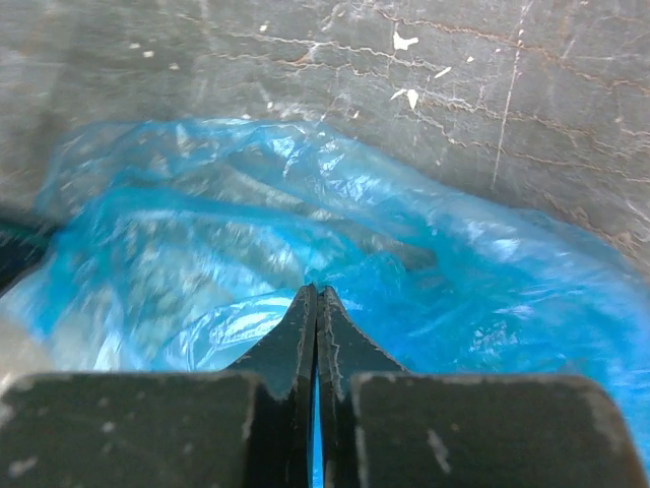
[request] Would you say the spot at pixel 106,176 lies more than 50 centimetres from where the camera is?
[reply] No
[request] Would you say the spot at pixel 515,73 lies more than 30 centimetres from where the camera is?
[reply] No
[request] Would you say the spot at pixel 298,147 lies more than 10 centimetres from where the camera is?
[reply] Yes
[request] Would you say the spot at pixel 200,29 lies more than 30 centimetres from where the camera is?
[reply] No
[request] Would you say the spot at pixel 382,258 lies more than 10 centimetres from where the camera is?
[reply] Yes
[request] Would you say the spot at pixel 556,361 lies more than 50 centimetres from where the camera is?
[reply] No
